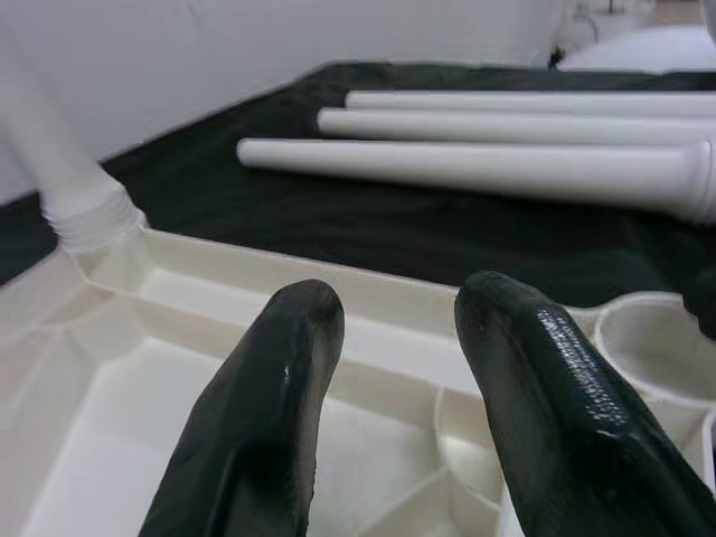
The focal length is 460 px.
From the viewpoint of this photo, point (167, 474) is 60 millimetres away.
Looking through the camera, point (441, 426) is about 183 millimetres away.
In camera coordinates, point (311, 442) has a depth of 71 millimetres.
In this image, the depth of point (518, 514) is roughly 72 millimetres.
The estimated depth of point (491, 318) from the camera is 81 millimetres.
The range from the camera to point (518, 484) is 71 millimetres.
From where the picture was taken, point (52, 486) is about 205 millimetres away.
